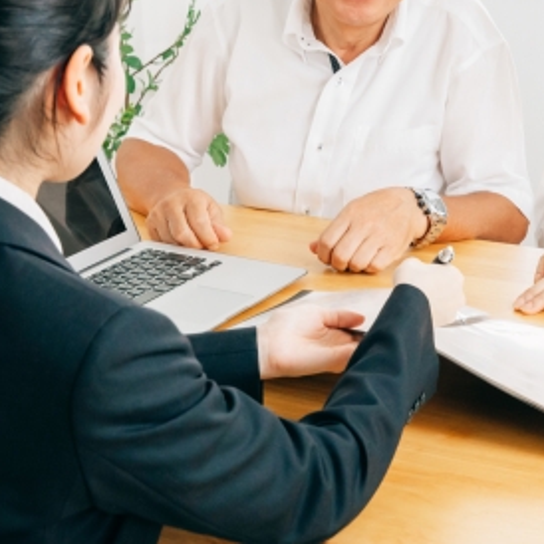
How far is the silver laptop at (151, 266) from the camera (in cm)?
173.5
